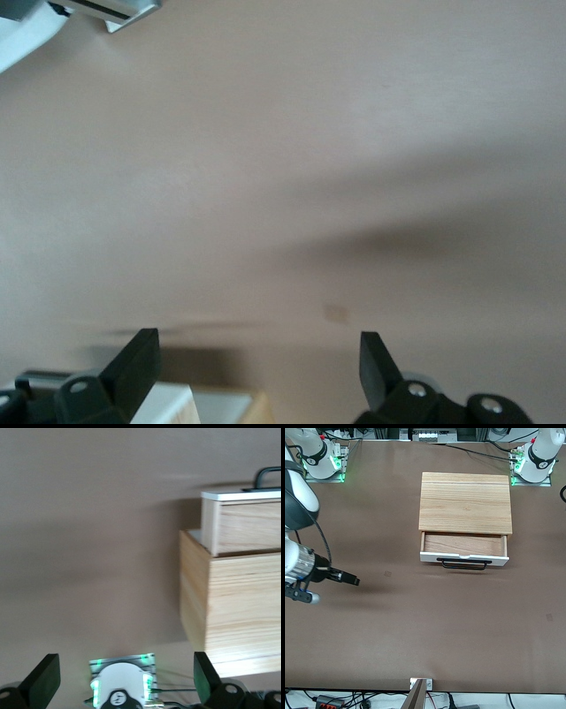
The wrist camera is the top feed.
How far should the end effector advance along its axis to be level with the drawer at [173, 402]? 18.4 centimeters
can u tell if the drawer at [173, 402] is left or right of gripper left
